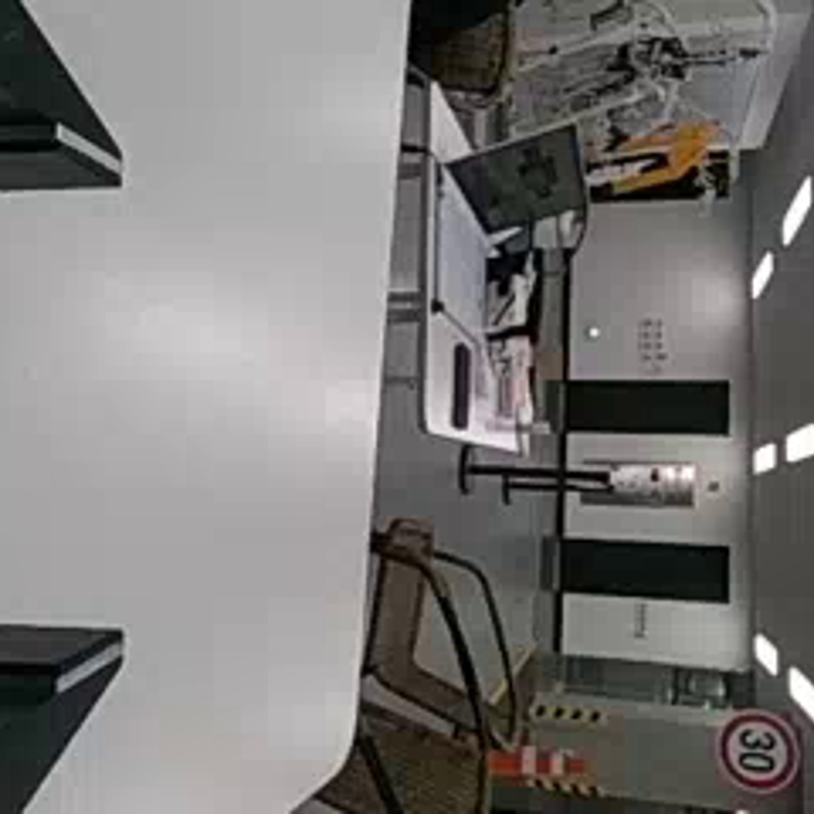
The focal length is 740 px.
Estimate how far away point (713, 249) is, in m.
9.37
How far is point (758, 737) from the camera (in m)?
4.28
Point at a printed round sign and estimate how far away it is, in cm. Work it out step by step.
Pixel: (758, 751)
Edge pixels: (720, 752), (798, 752)
Apparent size = 798 - 720 = 78 px
Real size ~ 44.2 cm
Depth = focal length * real size / apparent size = 740 * 44.2 / 78 = 419.3 cm
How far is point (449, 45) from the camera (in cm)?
161.4
